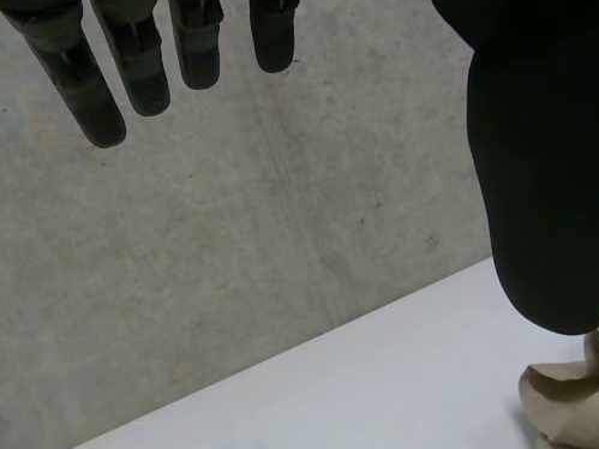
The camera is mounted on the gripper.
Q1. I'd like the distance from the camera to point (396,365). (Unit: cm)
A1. approx. 61 centimeters

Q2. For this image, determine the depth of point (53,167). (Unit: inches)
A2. approx. 26 inches

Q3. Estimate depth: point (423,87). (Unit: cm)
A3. approx. 80 centimeters

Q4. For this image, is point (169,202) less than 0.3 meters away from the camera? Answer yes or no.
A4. no

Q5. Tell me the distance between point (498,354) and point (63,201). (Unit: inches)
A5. approx. 24 inches

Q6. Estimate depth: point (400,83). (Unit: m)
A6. approx. 0.79 meters

